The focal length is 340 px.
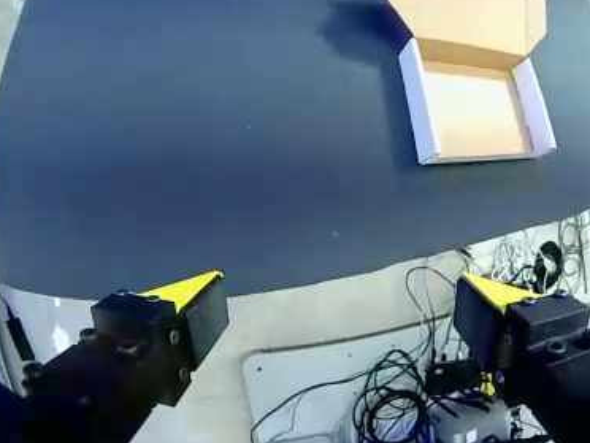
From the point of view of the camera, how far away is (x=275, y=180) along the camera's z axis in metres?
0.327

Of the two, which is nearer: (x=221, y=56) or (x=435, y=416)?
(x=221, y=56)

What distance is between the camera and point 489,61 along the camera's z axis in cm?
35.3

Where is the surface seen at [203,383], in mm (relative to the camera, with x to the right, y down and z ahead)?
(-315, 550, 1007)

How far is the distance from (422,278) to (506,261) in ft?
1.321

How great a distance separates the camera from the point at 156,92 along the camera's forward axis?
31.8cm

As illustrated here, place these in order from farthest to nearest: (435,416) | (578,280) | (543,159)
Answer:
1. (578,280)
2. (435,416)
3. (543,159)

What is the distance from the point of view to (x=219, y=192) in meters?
0.320

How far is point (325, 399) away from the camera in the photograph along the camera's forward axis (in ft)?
3.142

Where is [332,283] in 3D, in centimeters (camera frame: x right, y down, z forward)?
(11.5, 20.1, 106.9)

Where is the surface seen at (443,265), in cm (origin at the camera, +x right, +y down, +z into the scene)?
(51.9, 17.4, 111.1)

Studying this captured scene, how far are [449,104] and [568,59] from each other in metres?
0.342

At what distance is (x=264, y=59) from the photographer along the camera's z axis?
1.098 ft

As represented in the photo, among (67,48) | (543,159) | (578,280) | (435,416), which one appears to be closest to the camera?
(67,48)

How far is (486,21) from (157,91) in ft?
1.316

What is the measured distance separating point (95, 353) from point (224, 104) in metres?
0.302

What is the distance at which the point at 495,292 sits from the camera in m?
0.086

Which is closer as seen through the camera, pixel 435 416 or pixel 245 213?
pixel 245 213

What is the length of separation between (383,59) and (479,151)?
0.538 feet

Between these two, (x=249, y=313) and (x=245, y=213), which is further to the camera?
(x=249, y=313)

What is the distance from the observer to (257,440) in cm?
94.0

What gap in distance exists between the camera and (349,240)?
1.088 ft

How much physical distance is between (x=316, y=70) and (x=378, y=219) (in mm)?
176
